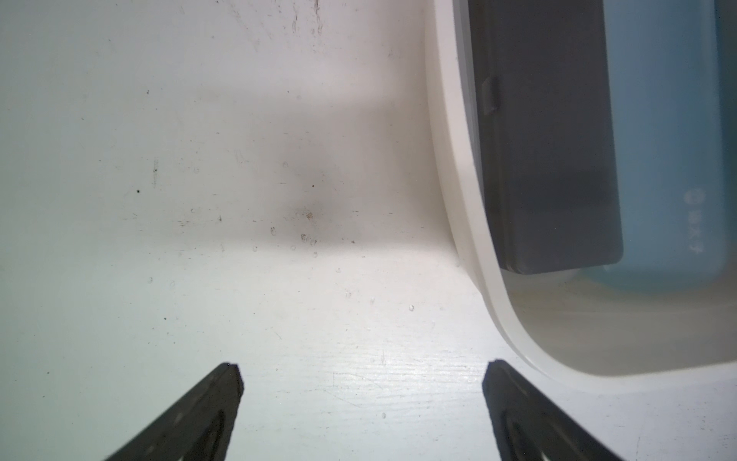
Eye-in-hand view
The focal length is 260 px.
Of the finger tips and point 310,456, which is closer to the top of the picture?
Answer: The finger tips are nearer the top of the picture than point 310,456.
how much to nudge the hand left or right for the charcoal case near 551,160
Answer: From here, 10.8cm to the right.
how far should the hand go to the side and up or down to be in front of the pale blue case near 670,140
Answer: I'd say 19.5cm to the right and 6.0cm up.
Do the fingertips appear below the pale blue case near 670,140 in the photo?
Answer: Yes.
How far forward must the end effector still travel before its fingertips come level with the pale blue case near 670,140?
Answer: About 10.8cm, forward only.
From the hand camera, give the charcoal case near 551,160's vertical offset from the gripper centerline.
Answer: 5.3cm up.
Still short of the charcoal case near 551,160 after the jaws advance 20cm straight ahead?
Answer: No.
